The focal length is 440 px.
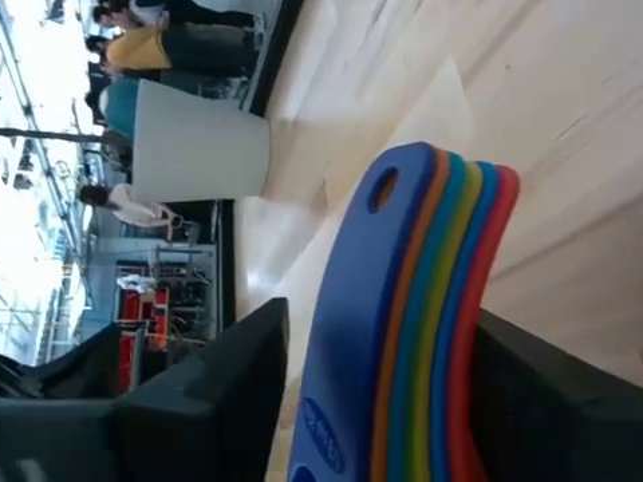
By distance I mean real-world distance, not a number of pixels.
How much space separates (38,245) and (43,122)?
42.27 inches

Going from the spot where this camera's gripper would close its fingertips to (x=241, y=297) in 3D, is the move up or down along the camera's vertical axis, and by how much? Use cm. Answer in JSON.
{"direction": "down", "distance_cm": 4.9}

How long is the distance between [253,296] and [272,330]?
38.0 centimetres

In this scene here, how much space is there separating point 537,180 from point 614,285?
3.6cm

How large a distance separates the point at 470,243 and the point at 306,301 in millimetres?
229

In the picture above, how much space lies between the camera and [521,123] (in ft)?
0.416

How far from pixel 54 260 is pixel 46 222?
34.3 centimetres

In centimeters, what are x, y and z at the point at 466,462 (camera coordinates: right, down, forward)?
(2.7, 4.1, 7.9)

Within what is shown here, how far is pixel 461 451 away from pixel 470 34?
13.4 centimetres

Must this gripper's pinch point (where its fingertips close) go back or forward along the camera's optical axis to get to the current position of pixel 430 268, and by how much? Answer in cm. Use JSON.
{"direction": "back", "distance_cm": 3.0}

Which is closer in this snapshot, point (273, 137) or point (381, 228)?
point (381, 228)

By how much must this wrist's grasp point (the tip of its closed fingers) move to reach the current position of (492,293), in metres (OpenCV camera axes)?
(0.040, -0.003, 0.025)

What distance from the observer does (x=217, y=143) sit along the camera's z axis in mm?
467

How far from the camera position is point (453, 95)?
0.520 feet

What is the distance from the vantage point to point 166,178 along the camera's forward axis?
1.511ft

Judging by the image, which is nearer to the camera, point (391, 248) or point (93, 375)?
point (391, 248)

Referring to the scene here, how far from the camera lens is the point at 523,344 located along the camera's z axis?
3.10 inches

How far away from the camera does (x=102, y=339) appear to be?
413mm

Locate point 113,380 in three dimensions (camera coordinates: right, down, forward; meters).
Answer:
(-0.203, 0.137, 0.429)

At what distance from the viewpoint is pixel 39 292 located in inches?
153.53

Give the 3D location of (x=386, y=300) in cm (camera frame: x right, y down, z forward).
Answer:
(1.2, 1.1, 7.8)

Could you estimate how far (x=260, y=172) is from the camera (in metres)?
0.492

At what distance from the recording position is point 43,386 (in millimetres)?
373

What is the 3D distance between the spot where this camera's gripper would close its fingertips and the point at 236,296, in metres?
0.477

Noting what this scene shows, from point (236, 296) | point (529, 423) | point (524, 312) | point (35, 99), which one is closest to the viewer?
point (529, 423)

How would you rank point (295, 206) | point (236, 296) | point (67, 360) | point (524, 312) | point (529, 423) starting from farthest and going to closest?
point (236, 296) > point (67, 360) > point (295, 206) > point (524, 312) > point (529, 423)

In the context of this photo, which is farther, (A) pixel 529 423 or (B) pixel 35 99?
(B) pixel 35 99
